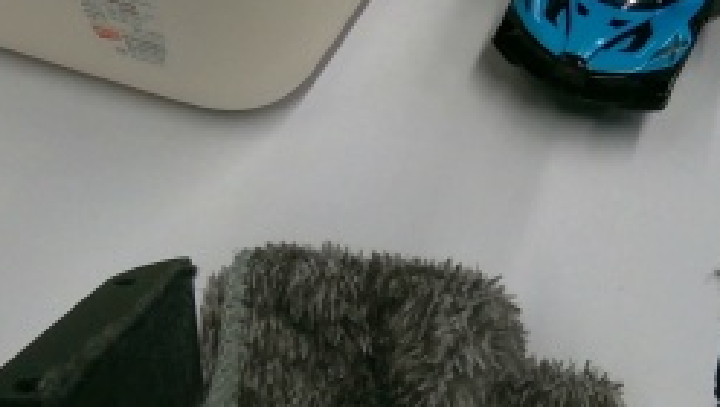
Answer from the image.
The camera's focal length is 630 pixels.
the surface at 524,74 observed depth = 25 cm
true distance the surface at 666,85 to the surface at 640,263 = 6 cm
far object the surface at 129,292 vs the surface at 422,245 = the surface at 422,245
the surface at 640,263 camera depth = 20 cm
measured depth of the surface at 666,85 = 22 cm
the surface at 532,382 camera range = 15 cm
